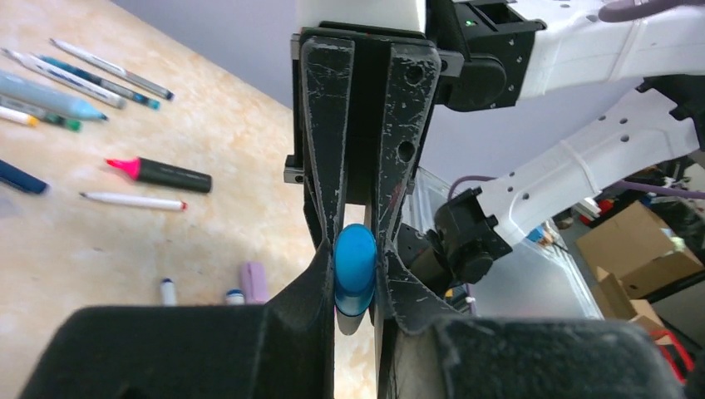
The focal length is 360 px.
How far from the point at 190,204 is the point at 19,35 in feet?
0.861

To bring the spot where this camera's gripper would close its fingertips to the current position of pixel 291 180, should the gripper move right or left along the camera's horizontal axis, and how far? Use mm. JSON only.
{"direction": "left", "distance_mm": 39}

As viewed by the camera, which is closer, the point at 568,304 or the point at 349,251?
the point at 349,251

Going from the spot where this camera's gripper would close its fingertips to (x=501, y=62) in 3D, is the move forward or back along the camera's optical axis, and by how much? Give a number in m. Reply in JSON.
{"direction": "forward", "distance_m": 0.086}

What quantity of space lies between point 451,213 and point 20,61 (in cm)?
47.5

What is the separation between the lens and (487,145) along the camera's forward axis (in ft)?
2.384

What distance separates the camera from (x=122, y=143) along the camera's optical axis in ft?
1.221

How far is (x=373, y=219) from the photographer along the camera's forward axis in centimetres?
15.7

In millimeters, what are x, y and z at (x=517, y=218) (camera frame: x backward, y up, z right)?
(-375, -20, 166)

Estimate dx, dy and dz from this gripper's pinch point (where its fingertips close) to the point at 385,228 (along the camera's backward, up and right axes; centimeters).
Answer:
(-0.4, 0.7, 1.1)

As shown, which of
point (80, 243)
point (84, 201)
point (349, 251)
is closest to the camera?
point (349, 251)

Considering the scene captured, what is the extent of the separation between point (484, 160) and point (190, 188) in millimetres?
578

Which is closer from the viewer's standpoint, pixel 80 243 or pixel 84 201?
pixel 80 243

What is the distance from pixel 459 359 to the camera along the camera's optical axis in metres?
0.034

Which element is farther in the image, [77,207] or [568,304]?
[568,304]

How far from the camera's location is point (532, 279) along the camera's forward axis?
0.714 meters

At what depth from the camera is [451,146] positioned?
0.731m

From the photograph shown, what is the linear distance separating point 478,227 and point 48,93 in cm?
45.1

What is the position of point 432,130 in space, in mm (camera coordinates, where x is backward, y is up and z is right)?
(-708, 135, 146)

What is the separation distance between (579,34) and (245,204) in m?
0.351

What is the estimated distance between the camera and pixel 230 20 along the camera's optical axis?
1.884 feet

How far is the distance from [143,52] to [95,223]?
0.947 feet

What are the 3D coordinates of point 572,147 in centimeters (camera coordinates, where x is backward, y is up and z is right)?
(-35.8, 5.2, 21.5)

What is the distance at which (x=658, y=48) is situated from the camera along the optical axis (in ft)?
0.853

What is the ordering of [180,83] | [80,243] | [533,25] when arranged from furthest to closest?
[180,83]
[80,243]
[533,25]

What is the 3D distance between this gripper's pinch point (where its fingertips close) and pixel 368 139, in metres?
0.047

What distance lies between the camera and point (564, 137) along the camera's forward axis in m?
0.709
